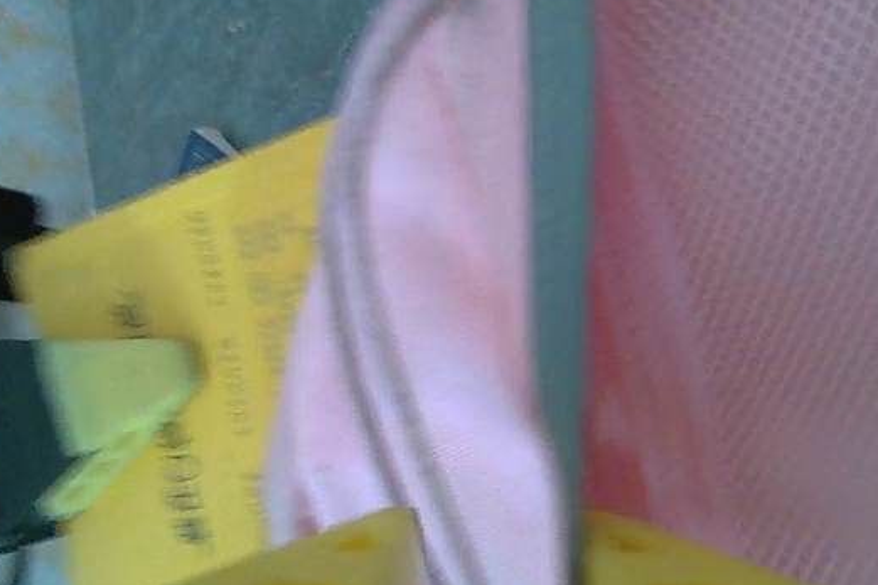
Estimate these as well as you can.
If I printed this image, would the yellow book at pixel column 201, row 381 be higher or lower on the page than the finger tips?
Higher.
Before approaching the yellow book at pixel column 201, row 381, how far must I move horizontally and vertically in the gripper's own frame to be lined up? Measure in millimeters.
92 mm to the left, 43 mm down.
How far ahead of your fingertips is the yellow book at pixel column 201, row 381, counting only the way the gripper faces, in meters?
0.104 m.
